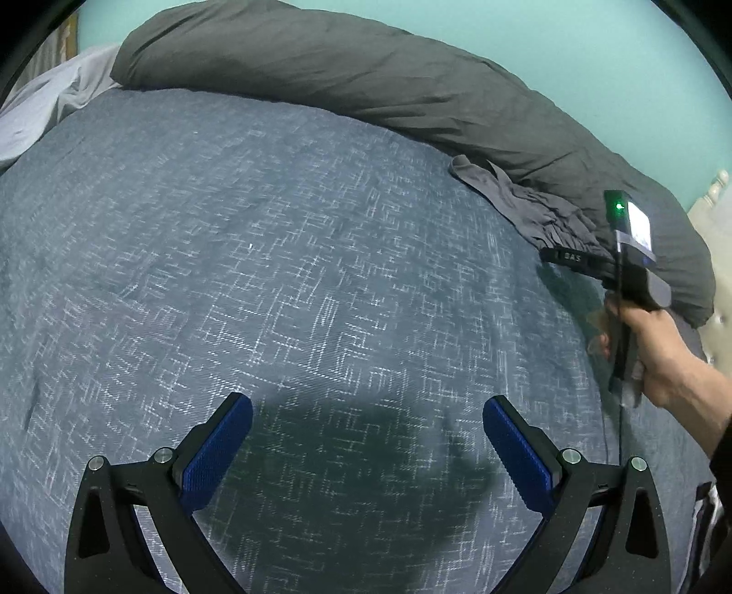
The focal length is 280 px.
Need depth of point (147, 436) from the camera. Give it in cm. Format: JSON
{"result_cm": 10.2}
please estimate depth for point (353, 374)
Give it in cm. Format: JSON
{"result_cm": 15.6}
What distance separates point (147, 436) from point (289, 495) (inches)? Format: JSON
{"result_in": 3.2}
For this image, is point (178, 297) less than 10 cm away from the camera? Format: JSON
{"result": false}
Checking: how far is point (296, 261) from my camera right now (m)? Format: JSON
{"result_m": 0.184}
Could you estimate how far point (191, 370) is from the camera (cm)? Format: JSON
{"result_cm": 12.8}
